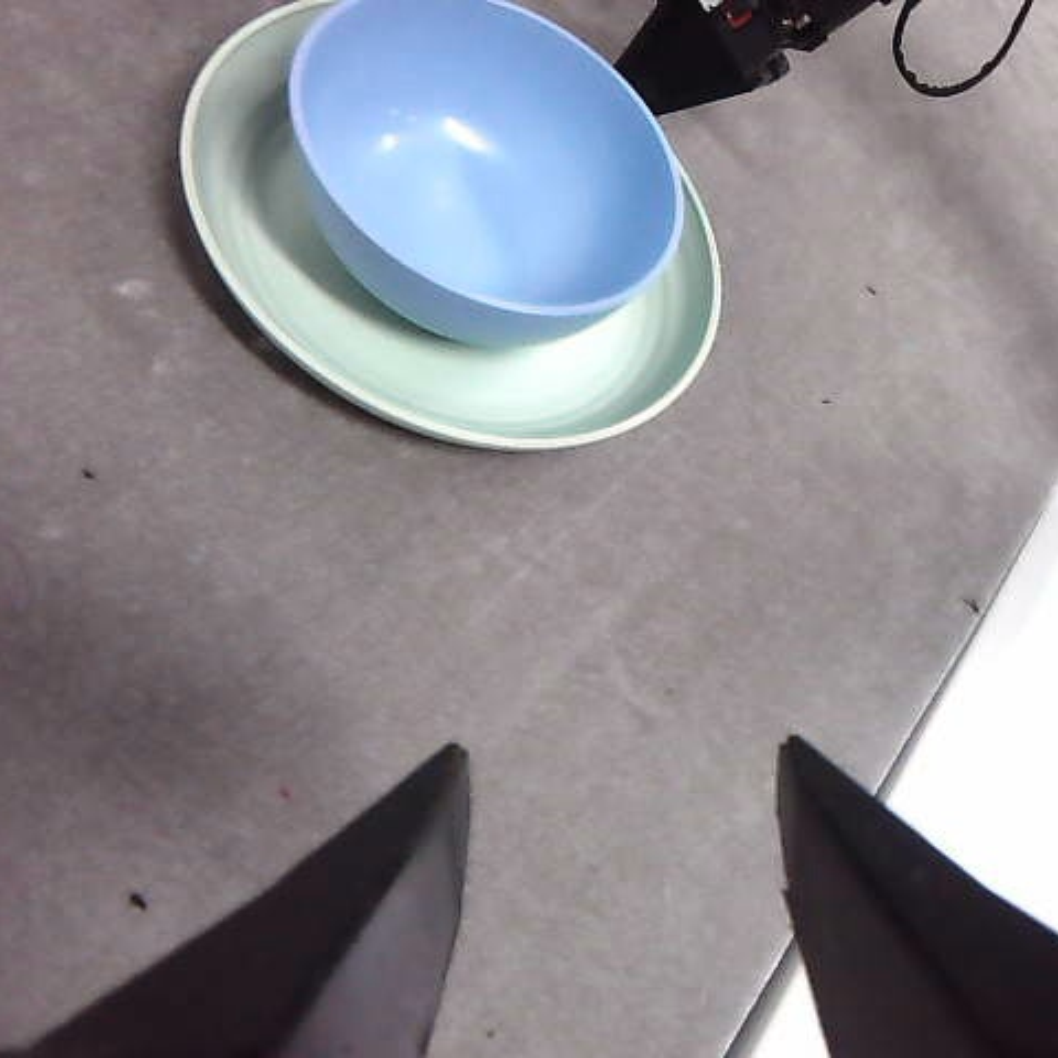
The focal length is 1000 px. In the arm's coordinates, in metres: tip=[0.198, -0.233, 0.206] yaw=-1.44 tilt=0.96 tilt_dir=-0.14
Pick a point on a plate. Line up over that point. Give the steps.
Plate: pixel (545, 397)
Spot straight below the gripper: (391, 981)
Error right in the picture: about 0.031 m
Error up in the picture: about 0.198 m
Picture right, in the arm's axes = (cos(yaw), sin(yaw)) = (cos(-1.44), sin(-1.44)) = (0.130, -0.991)
Picture up, in the arm's axes = (-sin(yaw), cos(yaw)) = (0.991, 0.130)
Move = error right * picture right + error up * picture up = 0.031 * (0.130, -0.991) + 0.198 * (0.991, 0.130) = (0.200, -0.005) m
Goal = tip + move = (0.198, -0.233) + (0.200, -0.005) = (0.398, -0.238) m
Distance to move = sqrt(0.200^2 + (-0.005)^2) = 0.200 m
Lined up before the move (within 0.02 m)? 0.200 >= 0.02, so no
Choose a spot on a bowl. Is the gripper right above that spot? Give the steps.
Bowl: pixel (483, 166)
Spot straight below the gripper: (391, 981)
Error right in the picture: about -0.002 m
Error up in the picture: about 0.298 m
Picture right, in the arm's axes = (cos(yaw), sin(yaw)) = (cos(-1.44), sin(-1.44)) = (0.130, -0.991)
Picture up, in the arm's axes = (-sin(yaw), cos(yaw)) = (0.991, 0.130)
Move = error right * picture right + error up * picture up = -0.002 * (0.130, -0.991) + 0.298 * (0.991, 0.130) = (0.295, 0.041) m
Goal = tip + move = (0.198, -0.233) + (0.295, 0.041) = (0.493, -0.192) m
Distance to move = sqrt(0.295^2 + 0.041^2) = 0.298 m
Lined up (within 0.02 m)? 0.298 >= 0.02, so no
